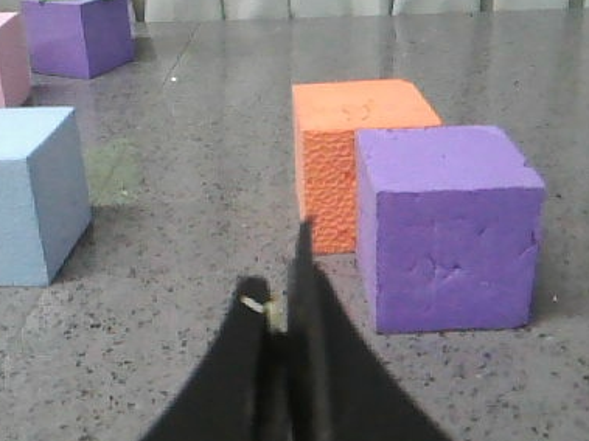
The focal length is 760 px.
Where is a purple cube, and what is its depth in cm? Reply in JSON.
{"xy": [449, 194], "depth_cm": 26.5}
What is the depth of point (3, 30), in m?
0.52
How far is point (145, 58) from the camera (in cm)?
65.8
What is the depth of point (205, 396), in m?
0.08
